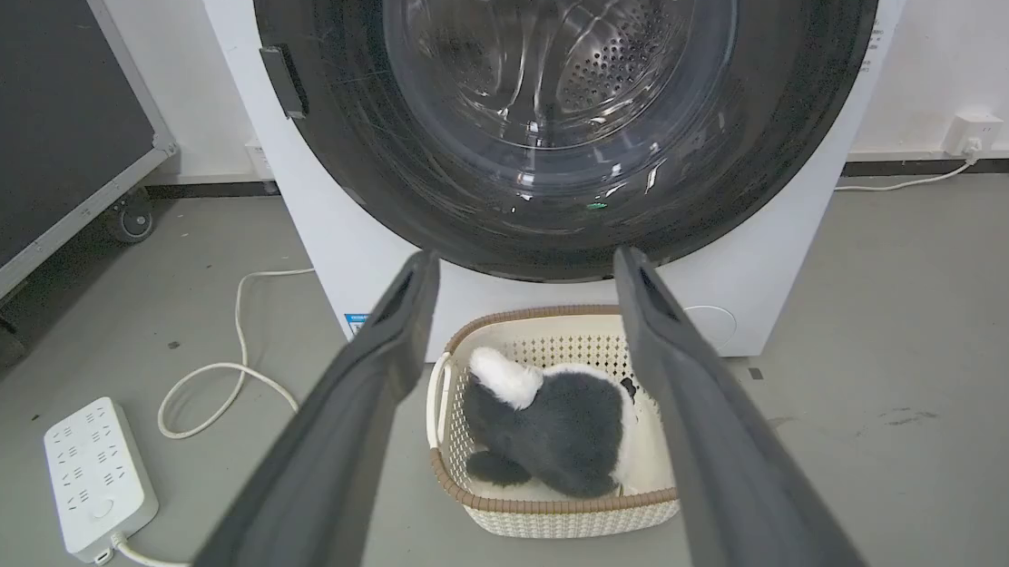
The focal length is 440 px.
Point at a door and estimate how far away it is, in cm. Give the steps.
Pixel: (779, 103)
Edges: (280, 101), (844, 101)
Size in pixels = 844 - 280 = 564 px
Physical size ≈ 47.5 cm
Depth = focal length * physical size / size in pixels = 440 * 47.5 / 564 = 37.1 cm
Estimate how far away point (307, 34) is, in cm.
36.3
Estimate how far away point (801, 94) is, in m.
0.363
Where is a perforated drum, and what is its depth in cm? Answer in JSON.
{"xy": [611, 57], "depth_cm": 43.5}
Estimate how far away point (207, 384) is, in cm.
69.5
